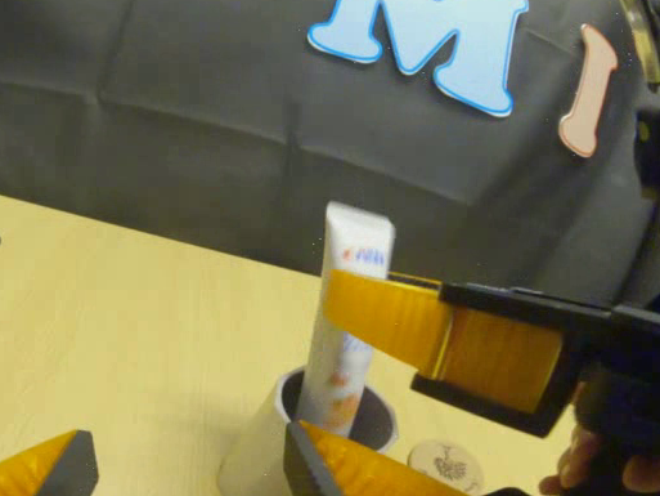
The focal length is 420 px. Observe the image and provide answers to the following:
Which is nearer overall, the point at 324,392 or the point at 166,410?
the point at 324,392

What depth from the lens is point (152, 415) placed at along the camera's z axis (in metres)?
0.299

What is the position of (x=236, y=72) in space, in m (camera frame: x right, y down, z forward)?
(-0.127, -0.311, 0.581)

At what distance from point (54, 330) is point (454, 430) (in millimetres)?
485

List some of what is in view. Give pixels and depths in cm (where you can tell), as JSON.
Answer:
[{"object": "coaster", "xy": [445, 461]}, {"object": "white cup", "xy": [257, 457], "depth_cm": 23.1}, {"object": "toothpaste tube", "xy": [336, 371], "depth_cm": 20.4}]

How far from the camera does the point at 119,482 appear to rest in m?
0.228

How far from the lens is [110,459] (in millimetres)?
241

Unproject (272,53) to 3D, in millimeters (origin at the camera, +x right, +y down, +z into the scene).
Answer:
(-68, -346, 583)

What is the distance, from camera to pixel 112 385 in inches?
12.04

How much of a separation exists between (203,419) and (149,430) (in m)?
0.053

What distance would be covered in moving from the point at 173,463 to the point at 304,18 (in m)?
0.688

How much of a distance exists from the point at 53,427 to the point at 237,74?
0.590 meters

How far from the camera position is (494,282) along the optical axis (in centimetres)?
94.1

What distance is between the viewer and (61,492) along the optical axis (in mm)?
83

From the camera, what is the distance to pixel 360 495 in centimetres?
9.9

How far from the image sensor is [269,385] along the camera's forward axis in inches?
15.98
